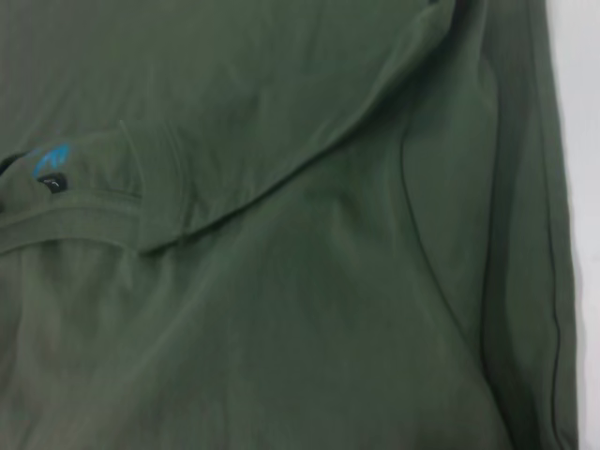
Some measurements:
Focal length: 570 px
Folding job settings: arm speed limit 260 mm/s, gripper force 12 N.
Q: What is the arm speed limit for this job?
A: 260 mm/s
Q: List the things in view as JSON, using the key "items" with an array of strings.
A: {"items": ["dark green garment", "blue mark near the neckline", "small dark tag", "pale surface"]}
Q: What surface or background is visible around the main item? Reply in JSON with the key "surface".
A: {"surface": "plain white or pale grey surface"}
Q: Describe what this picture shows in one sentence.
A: A slightly blurry close-up of a dark green garment, with a folded part lying across it and small blue and dark marks near the neckline.
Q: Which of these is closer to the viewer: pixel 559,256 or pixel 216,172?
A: Pixel 559,256 is closer to the camera.
